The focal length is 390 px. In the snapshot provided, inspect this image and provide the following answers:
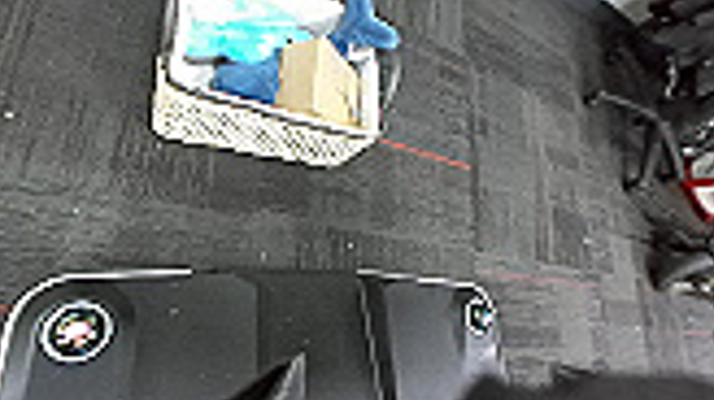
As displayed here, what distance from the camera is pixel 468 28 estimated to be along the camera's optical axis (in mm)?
1311

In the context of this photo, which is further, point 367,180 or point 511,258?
point 511,258

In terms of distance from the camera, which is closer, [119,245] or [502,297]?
[119,245]

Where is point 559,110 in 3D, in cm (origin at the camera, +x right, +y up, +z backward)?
(77.3, 34.1, -150.7)

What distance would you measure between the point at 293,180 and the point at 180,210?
0.237 meters

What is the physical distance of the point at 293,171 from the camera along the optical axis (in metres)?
0.840

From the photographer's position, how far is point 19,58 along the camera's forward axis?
61.7 cm

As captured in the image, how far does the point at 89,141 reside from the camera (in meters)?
0.642

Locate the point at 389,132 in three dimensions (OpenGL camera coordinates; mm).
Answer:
(84, 175, -1019)

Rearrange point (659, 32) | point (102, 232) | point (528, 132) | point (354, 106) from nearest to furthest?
point (102, 232), point (354, 106), point (528, 132), point (659, 32)

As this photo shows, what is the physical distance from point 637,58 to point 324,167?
197.9 cm

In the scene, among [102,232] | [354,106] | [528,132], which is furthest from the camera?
[528,132]

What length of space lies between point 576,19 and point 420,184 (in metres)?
1.362

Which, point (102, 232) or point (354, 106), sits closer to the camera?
point (102, 232)

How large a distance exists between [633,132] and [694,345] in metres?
0.968

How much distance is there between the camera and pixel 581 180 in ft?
4.844

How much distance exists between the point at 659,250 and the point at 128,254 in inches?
78.68

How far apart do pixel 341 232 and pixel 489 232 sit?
19.35 inches

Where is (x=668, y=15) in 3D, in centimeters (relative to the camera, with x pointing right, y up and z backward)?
(121.4, 72.2, -155.0)

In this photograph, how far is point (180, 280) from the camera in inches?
16.67

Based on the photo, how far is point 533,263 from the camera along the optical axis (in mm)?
1203

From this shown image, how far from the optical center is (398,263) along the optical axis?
36.70 inches

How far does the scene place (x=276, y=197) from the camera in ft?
2.638
